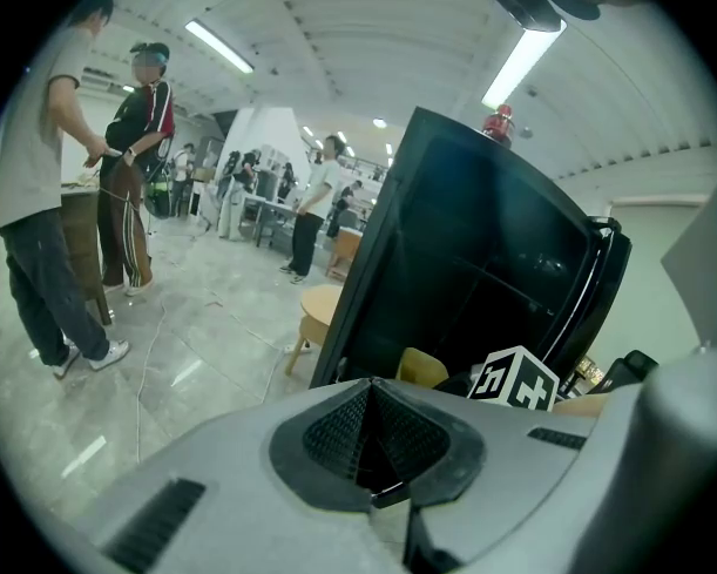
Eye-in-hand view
Q1. Which of pixel column 331, row 175 and the small wooden stool @ column 317, row 319 is the camera farther from?
A: the small wooden stool @ column 317, row 319
B: pixel column 331, row 175
A1. B: pixel column 331, row 175

Q2. Which is closer to where the photo was taken from, pixel column 325, row 315 or pixel column 312, row 233?
A: pixel column 325, row 315
B: pixel column 312, row 233
A2. A: pixel column 325, row 315

Q3. in the picture how much farther away pixel column 290, row 323 is than pixel column 502, row 155
A: 1168 millimetres
B: 597 millimetres
A3. A: 1168 millimetres

Q4. Please compare pixel column 208, row 281 and pixel column 316, row 292 and say which is nearer to the camera.
A: pixel column 316, row 292
B: pixel column 208, row 281
A4. A: pixel column 316, row 292

Q5. Compute the norm of the vector from the small wooden stool @ column 317, row 319 to pixel column 331, row 175.
A: 1021 millimetres
B: 1659 millimetres
A5. B: 1659 millimetres

